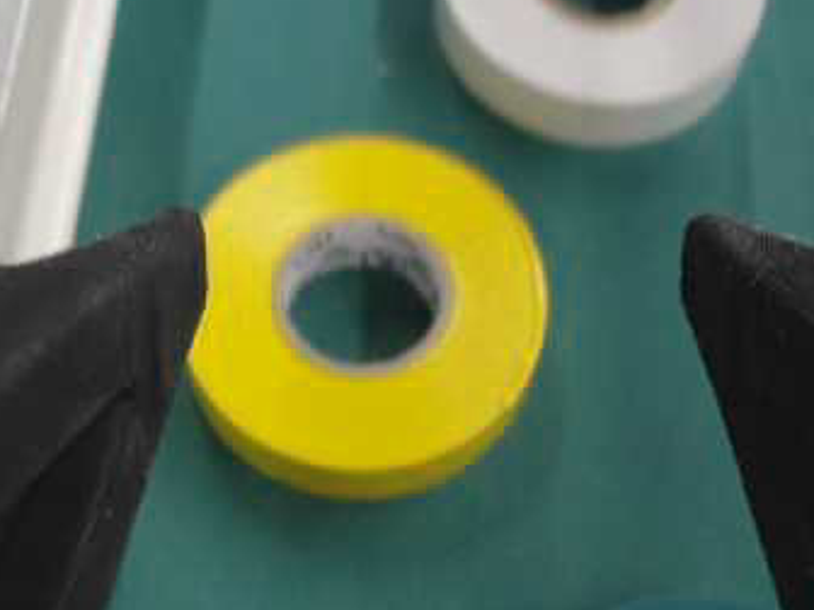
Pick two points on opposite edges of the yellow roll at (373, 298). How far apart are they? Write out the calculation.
Physical size ≈ 7.5 cm
Edges: (352, 498), (390, 139)
Size in the image = √((390 - 352)² + (498 - 139)²) = 361 px
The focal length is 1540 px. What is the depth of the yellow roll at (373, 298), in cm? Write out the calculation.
Distance = focal length × physical size / size in the image = 1540 × 7.5 / 361 = 32.0 cm
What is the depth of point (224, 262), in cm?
30.9
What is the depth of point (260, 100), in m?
0.352
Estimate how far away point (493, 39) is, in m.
0.338
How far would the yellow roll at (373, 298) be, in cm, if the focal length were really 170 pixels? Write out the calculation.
Distance = focal length × physical size / size in the image = 170 × 7.5 / 361 = 3.5 cm
